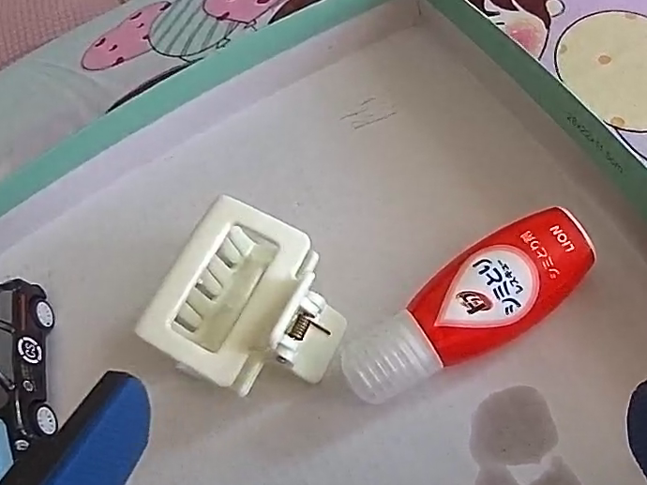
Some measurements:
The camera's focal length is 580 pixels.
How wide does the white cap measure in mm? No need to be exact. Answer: Approx. 24 mm.
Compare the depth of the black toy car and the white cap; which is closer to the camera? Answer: The white cap.
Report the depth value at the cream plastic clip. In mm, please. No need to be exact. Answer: Approx. 157 mm.
